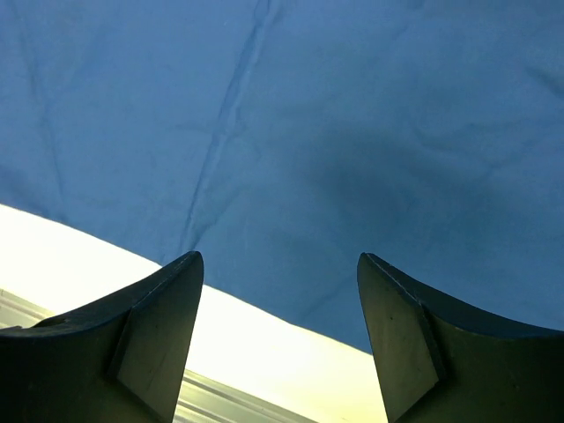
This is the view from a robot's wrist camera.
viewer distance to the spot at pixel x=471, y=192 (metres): 0.24
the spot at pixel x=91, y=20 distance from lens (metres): 0.22
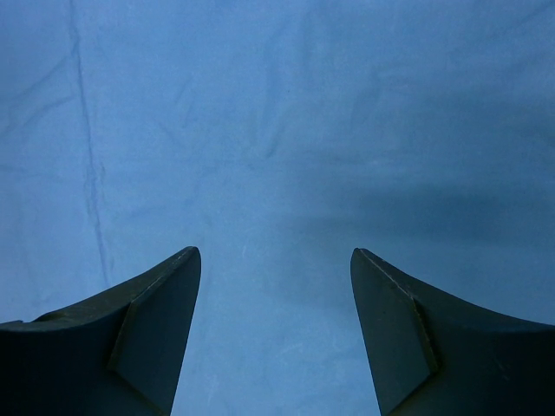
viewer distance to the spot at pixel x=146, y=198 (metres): 0.25
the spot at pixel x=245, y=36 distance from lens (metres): 0.20
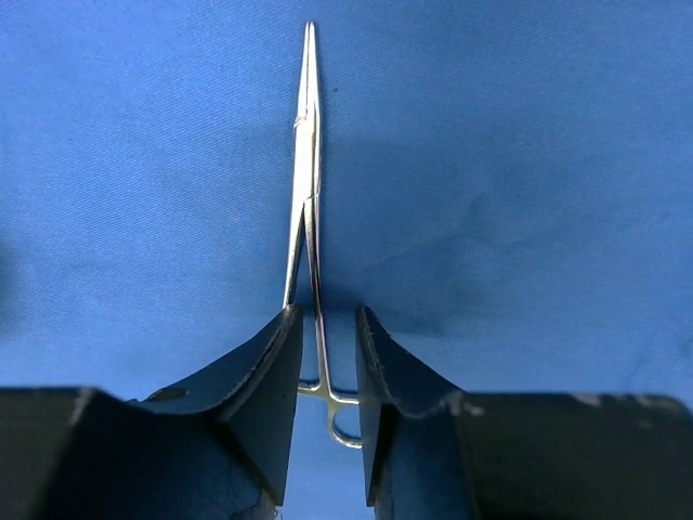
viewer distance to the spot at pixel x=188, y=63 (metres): 0.11
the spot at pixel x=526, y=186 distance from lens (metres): 0.12
